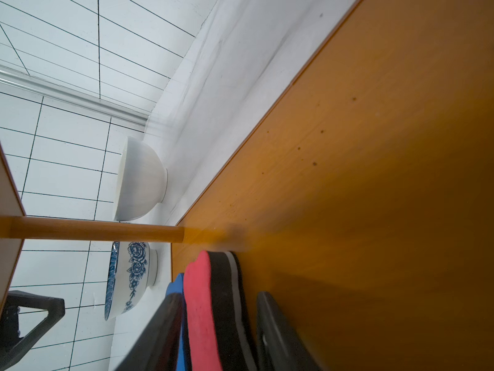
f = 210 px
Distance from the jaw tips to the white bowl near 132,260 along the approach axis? 13.1 centimetres or so.
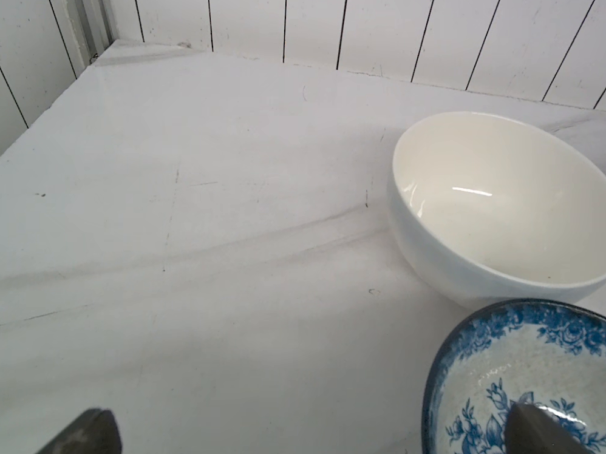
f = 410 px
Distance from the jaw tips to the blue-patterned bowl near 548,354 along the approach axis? 6.4 centimetres or so.
